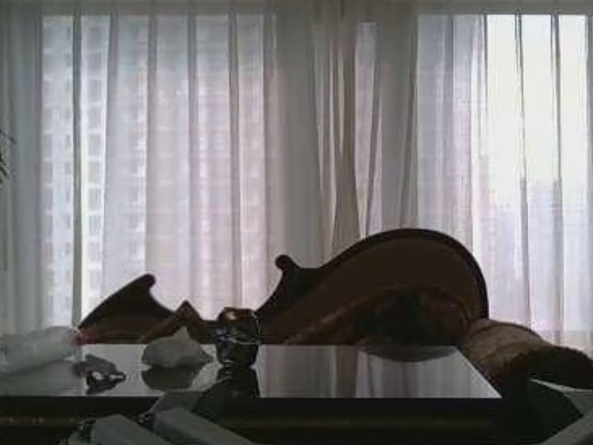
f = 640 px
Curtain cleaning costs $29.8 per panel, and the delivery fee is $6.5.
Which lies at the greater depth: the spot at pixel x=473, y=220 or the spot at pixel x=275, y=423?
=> The spot at pixel x=473, y=220
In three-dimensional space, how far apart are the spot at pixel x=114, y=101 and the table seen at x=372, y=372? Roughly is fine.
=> 257 centimeters
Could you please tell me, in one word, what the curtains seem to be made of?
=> Fabric
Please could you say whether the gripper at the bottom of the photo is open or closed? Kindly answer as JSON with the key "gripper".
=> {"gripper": "open"}
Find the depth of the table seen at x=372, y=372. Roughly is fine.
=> 102 centimeters
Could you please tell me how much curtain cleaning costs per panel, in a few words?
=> $29.8 per panel
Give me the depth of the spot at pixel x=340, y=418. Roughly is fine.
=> 84 centimeters
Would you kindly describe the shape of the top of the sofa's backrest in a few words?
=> Curved and wavy, with scrolled ends
